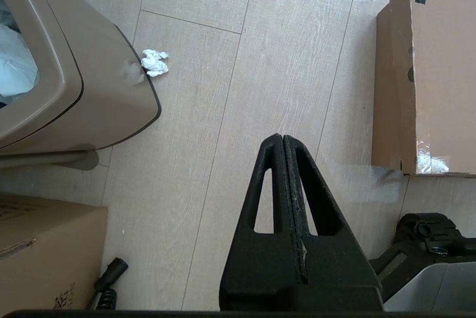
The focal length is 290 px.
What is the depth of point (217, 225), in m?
0.667
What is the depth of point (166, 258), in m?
0.672
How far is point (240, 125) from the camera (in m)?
0.659
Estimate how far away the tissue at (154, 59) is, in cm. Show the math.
Physical size ~ 5.5 cm
Edges: (154, 50), (154, 76)
Apparent size = 76 - 50 = 26 px
Depth = focal length * physical size / apparent size = 290 * 5.5 / 26 = 61.3 cm
